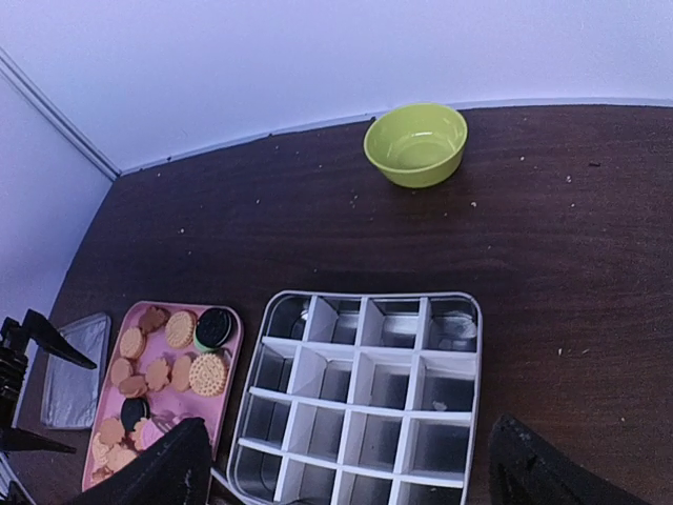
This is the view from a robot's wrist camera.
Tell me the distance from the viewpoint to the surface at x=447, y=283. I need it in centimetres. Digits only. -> 32.0
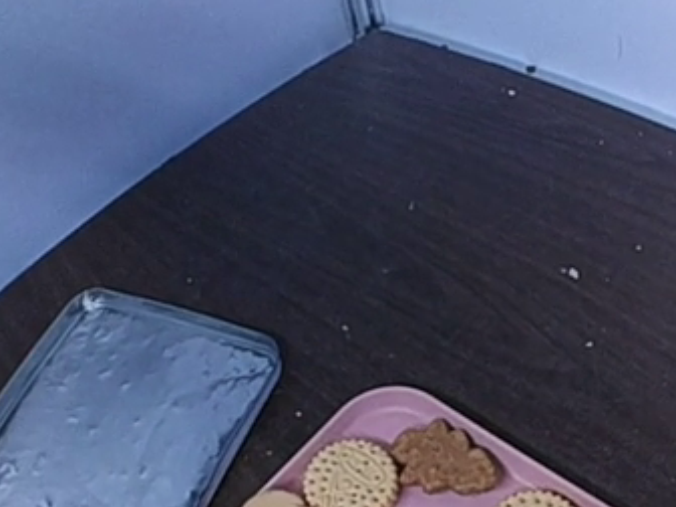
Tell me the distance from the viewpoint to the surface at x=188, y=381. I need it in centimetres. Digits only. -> 40.6
